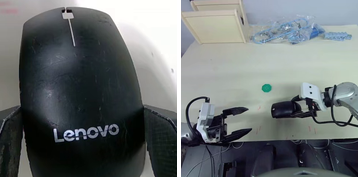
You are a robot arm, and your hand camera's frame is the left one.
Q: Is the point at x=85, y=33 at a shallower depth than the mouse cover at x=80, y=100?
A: no
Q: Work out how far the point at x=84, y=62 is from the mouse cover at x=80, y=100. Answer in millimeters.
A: Estimated: 18 mm.
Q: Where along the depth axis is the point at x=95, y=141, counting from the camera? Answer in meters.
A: Somewhere near 0.083 m.
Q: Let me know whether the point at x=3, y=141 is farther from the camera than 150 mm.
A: no
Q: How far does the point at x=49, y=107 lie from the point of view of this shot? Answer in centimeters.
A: It's roughly 8.5 cm from the lens.
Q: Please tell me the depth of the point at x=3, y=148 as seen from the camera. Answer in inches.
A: The depth is 2.5 in.
